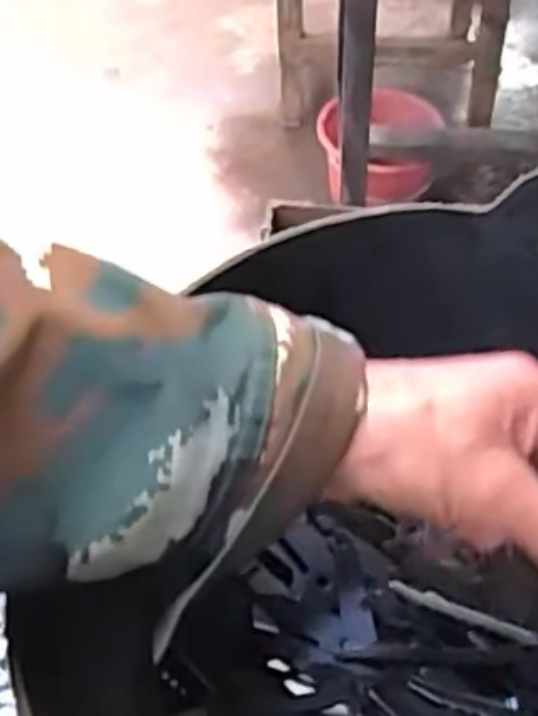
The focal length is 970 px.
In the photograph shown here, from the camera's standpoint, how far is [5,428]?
0.323 meters

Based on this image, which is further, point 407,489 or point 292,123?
point 292,123

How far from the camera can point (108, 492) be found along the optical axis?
32.7 centimetres

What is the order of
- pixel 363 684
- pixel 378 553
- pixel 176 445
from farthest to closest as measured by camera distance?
pixel 378 553 > pixel 363 684 > pixel 176 445

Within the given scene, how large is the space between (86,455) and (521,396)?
15.9 centimetres

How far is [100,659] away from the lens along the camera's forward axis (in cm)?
43.2

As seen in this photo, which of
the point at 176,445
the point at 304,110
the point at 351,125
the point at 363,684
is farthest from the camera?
the point at 304,110

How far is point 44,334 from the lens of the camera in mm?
321

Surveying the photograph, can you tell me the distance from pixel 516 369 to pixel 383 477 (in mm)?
69

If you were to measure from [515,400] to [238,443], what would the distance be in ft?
0.350

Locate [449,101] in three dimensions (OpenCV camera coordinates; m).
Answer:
(0.357, -0.508, 1.886)

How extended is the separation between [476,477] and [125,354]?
128mm

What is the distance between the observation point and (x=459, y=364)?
0.365m

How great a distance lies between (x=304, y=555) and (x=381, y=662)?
69 mm

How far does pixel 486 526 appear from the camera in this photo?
350mm

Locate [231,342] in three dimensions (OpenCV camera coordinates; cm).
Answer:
(-1.3, -0.6, 34.0)

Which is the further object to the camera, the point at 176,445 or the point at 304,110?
the point at 304,110

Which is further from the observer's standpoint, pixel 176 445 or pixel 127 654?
pixel 127 654

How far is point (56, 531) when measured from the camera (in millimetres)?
327

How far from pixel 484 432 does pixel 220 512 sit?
9.8 centimetres

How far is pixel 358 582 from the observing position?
46.1cm

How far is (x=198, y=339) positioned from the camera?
337mm

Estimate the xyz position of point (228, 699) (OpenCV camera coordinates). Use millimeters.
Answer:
(-17, 144, 422)
